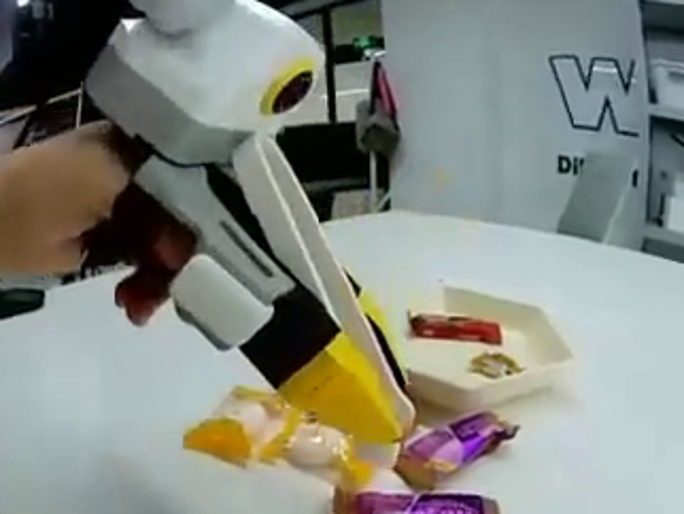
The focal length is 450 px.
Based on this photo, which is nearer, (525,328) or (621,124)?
(525,328)

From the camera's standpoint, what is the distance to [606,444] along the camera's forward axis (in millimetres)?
255

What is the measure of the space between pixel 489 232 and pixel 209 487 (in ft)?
3.077

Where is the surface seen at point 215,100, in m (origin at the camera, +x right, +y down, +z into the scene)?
(-0.041, -0.054, 0.141)

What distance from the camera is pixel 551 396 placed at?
321 mm

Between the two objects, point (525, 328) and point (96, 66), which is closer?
point (96, 66)

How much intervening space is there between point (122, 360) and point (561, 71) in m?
2.766

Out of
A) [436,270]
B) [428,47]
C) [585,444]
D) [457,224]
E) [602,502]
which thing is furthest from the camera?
[428,47]

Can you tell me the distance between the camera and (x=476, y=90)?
2.590 m

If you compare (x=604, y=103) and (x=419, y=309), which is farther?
(x=604, y=103)

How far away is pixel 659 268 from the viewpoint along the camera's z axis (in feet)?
2.566

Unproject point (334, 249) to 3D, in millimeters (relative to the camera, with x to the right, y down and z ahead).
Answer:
(-13, -14, 827)

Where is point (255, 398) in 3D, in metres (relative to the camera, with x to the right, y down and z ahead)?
(-0.059, 0.099, 0.298)

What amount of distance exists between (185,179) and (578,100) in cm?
276.7

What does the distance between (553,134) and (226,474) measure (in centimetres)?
271.8

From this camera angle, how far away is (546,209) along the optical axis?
2.527m

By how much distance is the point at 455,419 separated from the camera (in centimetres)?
29.1

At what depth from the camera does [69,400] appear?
30.6 centimetres

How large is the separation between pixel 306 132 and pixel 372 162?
1008 mm

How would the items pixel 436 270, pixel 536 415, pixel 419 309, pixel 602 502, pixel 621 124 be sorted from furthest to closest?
pixel 621 124 → pixel 436 270 → pixel 419 309 → pixel 536 415 → pixel 602 502

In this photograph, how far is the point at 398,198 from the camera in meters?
2.996

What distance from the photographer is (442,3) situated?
254.7cm

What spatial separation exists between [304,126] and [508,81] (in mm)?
1815
